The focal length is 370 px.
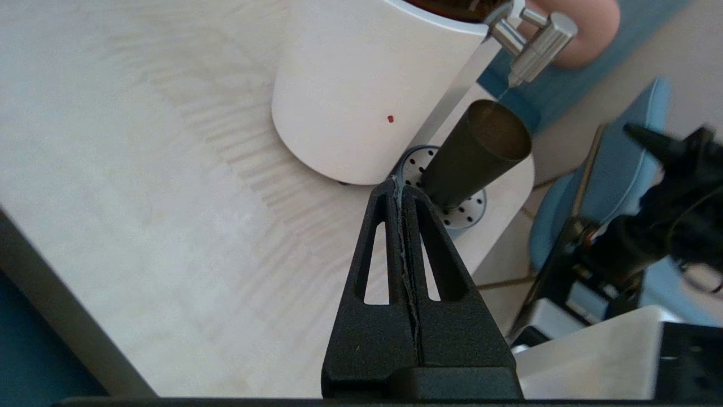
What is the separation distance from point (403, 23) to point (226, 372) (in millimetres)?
331

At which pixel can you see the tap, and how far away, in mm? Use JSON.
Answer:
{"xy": [531, 45], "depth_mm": 300}

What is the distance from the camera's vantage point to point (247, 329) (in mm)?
352

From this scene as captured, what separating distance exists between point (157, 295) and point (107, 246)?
6.9 cm

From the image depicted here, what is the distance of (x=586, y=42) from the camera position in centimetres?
112.1

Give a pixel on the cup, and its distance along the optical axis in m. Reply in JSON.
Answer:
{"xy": [471, 155], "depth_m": 0.370}

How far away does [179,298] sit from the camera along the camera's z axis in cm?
34.5

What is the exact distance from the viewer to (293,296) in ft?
1.260

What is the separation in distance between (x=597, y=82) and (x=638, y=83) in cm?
11.2

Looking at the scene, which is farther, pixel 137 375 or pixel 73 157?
pixel 73 157

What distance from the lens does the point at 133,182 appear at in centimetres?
38.6

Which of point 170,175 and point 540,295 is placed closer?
point 170,175

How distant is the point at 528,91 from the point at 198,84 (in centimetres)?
123.2

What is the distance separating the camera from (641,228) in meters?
0.539

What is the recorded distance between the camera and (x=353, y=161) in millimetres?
424

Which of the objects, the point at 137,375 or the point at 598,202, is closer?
the point at 137,375

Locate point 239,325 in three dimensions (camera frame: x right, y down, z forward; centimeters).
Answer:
(-11.8, 11.1, 35.1)

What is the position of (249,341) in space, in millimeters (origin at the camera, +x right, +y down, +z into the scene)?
(-106, 125, 348)

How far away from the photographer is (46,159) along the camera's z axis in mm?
366
